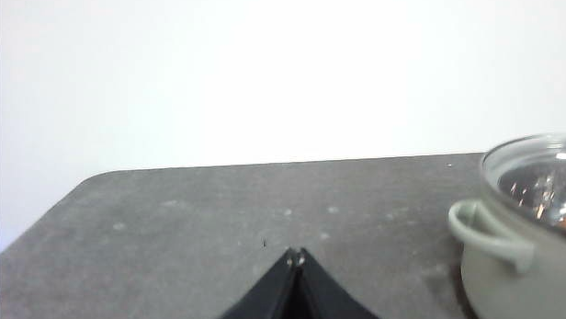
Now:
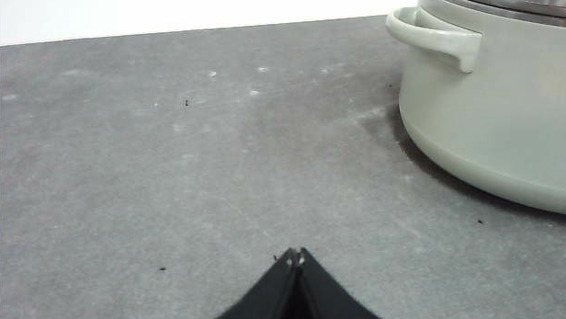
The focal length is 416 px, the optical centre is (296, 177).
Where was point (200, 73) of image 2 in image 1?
[277, 210]
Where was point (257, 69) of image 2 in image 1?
[327, 209]
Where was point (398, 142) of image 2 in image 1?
[460, 306]
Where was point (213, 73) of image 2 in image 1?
[288, 211]
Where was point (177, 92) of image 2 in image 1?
[257, 231]
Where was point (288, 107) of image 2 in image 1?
[354, 255]
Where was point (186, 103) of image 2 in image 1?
[264, 243]
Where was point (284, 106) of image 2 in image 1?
[351, 254]
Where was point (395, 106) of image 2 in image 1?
[457, 265]
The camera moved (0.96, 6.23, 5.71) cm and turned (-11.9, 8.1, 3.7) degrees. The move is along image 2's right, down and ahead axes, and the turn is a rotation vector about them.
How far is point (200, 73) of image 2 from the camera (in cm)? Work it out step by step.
In image 1: (277, 210)
Lens distortion: small
With the camera's turn undone = (277, 210) rotated by (11.9, -8.1, -3.7) degrees = (216, 126)
Shift in y = 126 - 73 = 53 px
Pixels from centre = 126 - 177 = -51 px
Depth = (focal length * move down - pixels from centre * move ahead) / shift = (416 * 6.23 - (-51) * 5.71) / 53 = (2591.68 - (-291.21)) / 53 = 2882.89 / 53 = 54.4 cm
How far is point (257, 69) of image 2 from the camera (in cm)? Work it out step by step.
In image 1: (327, 209)
Lens distortion: small
With the camera's turn undone = (327, 209) rotated by (11.9, -8.1, -3.7) degrees = (267, 122)
Shift in y = 122 - 69 = 53 px
Pixels from centre = 122 - 177 = -55 px
Depth = (focal length * move down - pixels from centre * move ahead) / shift = (416 * 6.23 - (-55) * 5.71) / 53 = (2591.68 - (-314.05)) / 53 = 2905.73 / 53 = 54.8 cm
